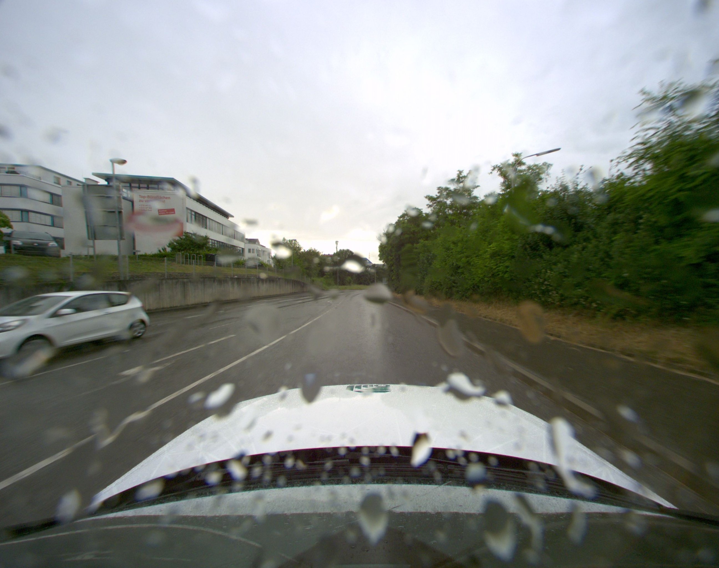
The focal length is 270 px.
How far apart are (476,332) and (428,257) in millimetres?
16647

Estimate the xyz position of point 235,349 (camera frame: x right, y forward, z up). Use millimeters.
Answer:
(-3152, 6550, -1606)

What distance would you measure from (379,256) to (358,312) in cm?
3042

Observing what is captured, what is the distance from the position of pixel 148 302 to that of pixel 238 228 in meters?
57.5

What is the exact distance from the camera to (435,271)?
63.1 feet

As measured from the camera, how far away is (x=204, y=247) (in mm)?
34842

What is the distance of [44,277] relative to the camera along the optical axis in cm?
1105

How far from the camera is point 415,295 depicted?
25.3 meters

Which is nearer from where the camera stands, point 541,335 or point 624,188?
point 624,188

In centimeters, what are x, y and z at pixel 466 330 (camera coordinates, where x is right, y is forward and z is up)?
(299, 788, -139)

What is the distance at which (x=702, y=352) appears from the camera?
13.8 ft

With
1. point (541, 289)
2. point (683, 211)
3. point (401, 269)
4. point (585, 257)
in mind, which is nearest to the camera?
point (683, 211)

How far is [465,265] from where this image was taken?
49.1 ft

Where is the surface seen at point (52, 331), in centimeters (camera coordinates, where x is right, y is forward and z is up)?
(-715, 616, -111)

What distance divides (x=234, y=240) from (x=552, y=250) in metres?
60.4

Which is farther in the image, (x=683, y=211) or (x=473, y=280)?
(x=473, y=280)

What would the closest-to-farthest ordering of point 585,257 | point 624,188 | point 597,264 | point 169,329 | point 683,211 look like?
point 683,211 → point 624,188 → point 597,264 → point 585,257 → point 169,329

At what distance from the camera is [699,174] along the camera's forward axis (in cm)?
460

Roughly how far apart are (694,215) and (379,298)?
83.4ft

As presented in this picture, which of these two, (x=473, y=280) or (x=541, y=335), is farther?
(x=473, y=280)

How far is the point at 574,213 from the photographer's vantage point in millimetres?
8499

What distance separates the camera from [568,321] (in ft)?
23.5

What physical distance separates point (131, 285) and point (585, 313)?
19.6 metres
